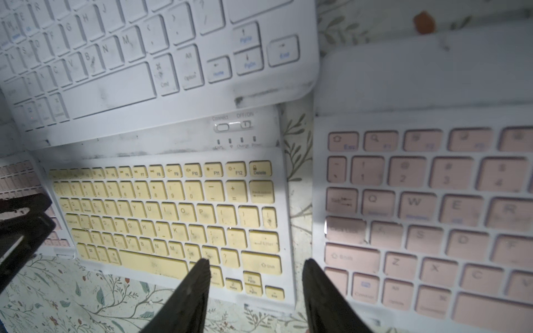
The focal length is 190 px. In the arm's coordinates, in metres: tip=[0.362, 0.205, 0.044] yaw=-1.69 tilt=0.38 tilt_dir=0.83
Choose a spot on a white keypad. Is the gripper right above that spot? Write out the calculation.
White keypad: pixel (186, 56)
Where the gripper would land: (274, 233)
Offset right in the image ≈ -0.045 m
Offset up in the image ≈ 0.100 m
Image right, in the arm's axes = (cos(yaw), sin(yaw)) = (cos(-1.69), sin(-1.69)) = (-0.119, -0.993)
Image up, in the arm's axes = (-sin(yaw), cos(yaw)) = (0.993, -0.119)
Move = offset right × image right + offset up × image up = -0.045 × (-0.119, -0.993) + 0.100 × (0.993, -0.119) = (0.105, 0.033) m
New position = tip + move = (0.362, 0.205) + (0.105, 0.033) = (0.467, 0.238) m
Length of the move = √(0.105² + 0.033²) = 0.110 m
Lined up (within 0.02 m)? 0.110 ≥ 0.02, so no
